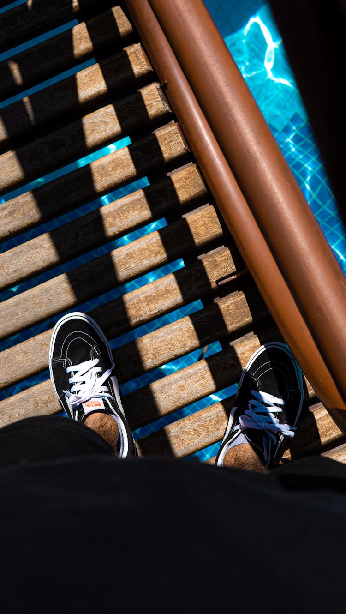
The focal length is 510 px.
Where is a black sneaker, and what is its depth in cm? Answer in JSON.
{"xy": [87, 374], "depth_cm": 91.4}
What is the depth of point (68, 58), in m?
0.93
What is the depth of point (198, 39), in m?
0.58
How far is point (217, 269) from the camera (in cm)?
89.8
